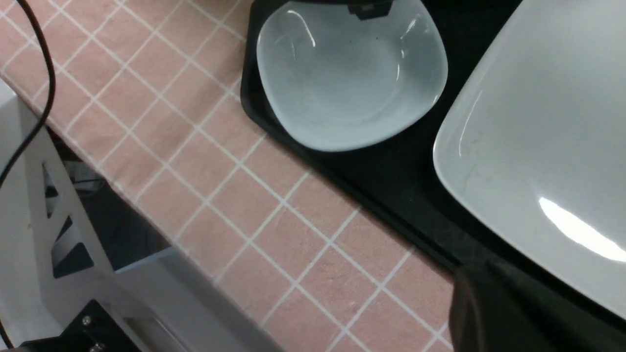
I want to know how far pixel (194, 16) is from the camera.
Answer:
Approximately 0.385 metres.
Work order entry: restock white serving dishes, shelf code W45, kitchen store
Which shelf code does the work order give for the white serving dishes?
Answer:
The work order gives shelf code W45.
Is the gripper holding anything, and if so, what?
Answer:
Nothing that can be seen
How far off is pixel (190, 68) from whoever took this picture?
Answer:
Approximately 0.376 metres.
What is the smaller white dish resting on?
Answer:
A black tray or mat
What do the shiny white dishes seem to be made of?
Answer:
Glazed ceramic, or something like it
